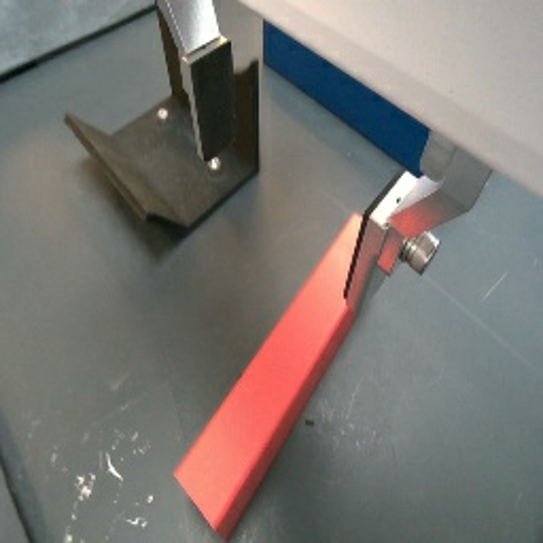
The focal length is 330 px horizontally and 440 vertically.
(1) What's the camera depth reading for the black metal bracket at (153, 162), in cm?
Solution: 28.2
